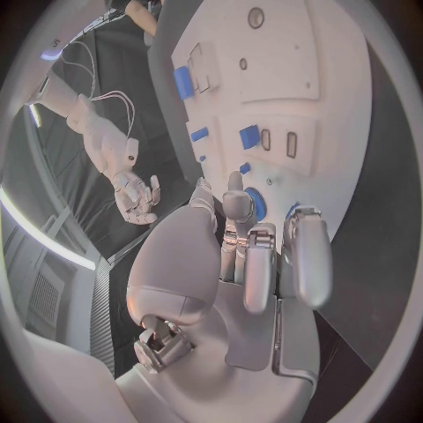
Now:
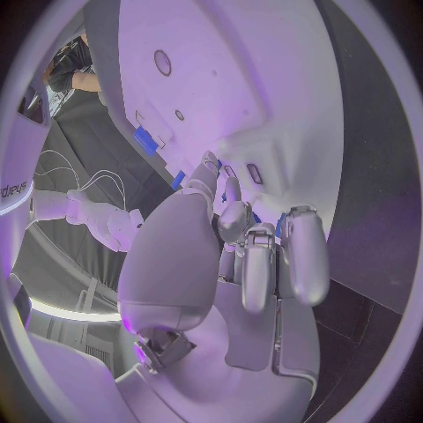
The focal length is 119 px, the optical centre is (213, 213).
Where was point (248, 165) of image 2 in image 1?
[290, 133]
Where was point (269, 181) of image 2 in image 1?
[301, 158]
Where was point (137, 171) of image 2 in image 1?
[148, 123]
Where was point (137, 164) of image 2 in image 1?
[151, 117]
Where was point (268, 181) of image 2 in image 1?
[300, 158]
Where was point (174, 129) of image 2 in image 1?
[224, 79]
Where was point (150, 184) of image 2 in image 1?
[155, 143]
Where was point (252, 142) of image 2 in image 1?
[300, 115]
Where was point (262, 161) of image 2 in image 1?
[304, 133]
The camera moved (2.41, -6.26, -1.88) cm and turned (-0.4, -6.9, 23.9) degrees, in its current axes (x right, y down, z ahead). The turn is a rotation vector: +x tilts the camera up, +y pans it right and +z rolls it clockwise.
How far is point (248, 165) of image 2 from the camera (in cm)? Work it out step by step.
Match in image 1: (290, 133)
Lens distortion: too large to triangulate
Depth by eye ~ 11.4 cm
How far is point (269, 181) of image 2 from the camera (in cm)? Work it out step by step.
Match in image 1: (301, 158)
Lens distortion: too large to triangulate
Depth by eye ~ 11.1 cm
